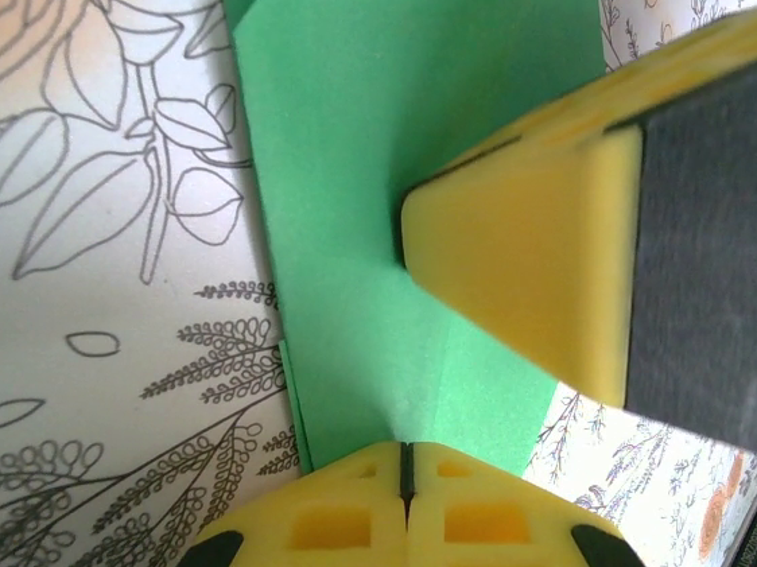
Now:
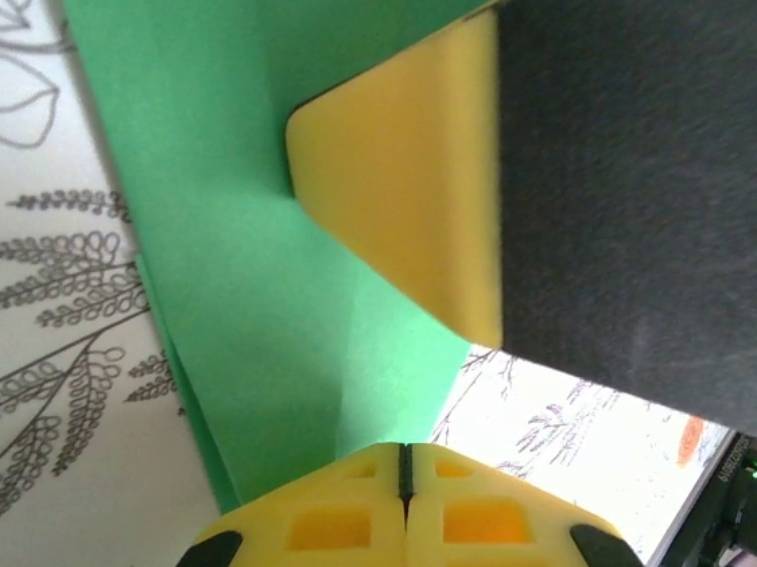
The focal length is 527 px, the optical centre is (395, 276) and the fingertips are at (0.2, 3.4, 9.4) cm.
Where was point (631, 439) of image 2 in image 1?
[659, 524]
